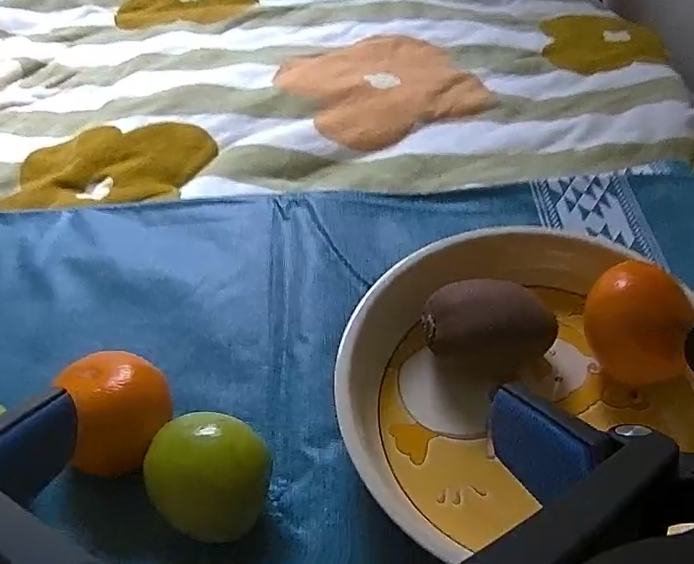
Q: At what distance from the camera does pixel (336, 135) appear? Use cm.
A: It's roughly 81.5 cm from the lens.
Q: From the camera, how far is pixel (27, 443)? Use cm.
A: I'd say 11.7 cm.
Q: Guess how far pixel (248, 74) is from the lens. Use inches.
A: It's about 35.8 in away.
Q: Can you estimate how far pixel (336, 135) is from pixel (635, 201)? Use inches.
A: The distance is about 18.4 in.
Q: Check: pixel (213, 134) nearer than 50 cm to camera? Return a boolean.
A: False
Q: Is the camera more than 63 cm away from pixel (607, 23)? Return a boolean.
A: True
